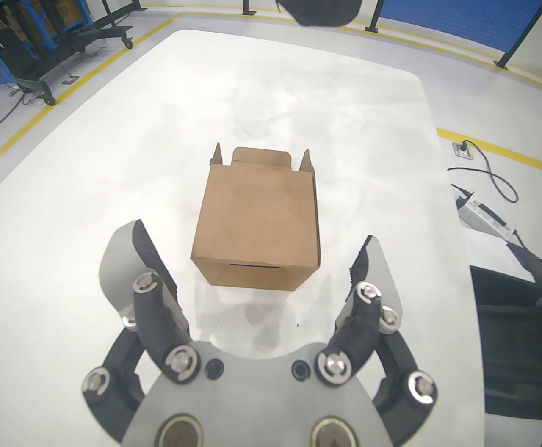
Q1. Kindly provide the distance between the white table near x=126, y=139 and point x=337, y=86. A rough figure will do.
A1. 38 cm

Q2. Depth-wise, point x=468, y=69 or the white table near x=126, y=139: which comes first?
A2. the white table near x=126, y=139

Q3. Quick one: point x=146, y=122 nearer the lens than point x=457, y=316?
A3. no

Q4. What's the depth of point x=409, y=318 in this frame? A rough figure will do.
A4. 19 cm

